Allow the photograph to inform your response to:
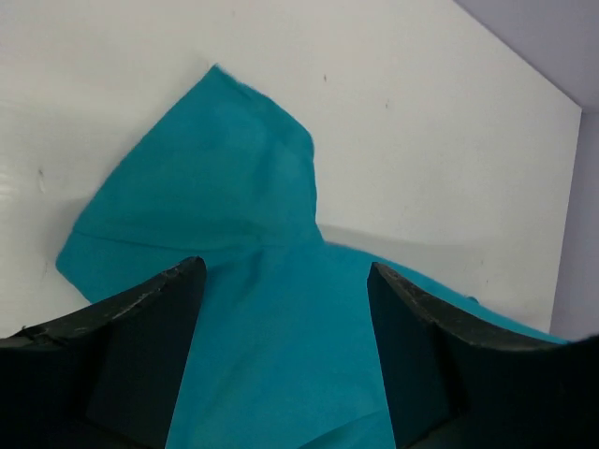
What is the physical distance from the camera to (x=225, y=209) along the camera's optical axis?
26.0 centimetres

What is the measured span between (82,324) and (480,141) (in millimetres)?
507

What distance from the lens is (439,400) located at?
75 millimetres

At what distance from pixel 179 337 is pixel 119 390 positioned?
0.134 ft

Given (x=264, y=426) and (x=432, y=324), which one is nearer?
(x=432, y=324)

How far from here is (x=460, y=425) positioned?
0.227ft

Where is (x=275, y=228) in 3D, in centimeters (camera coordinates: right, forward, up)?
(-1.8, 28.3, -0.1)

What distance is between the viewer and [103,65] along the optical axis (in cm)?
22.1

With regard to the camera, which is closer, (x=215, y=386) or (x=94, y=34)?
(x=94, y=34)

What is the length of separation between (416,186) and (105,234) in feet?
1.023

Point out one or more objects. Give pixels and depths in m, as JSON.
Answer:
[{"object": "white desk", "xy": [421, 123], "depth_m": 0.404}]

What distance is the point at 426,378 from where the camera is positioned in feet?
0.272

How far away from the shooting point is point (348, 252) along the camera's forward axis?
13.53 inches

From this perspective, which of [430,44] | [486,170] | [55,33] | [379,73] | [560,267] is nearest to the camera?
[55,33]

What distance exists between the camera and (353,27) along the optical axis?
0.335 metres

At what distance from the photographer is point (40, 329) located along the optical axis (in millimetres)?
77

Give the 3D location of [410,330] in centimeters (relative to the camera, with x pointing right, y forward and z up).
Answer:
(2.9, 9.5, -2.7)

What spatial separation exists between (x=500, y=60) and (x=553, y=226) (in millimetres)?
324
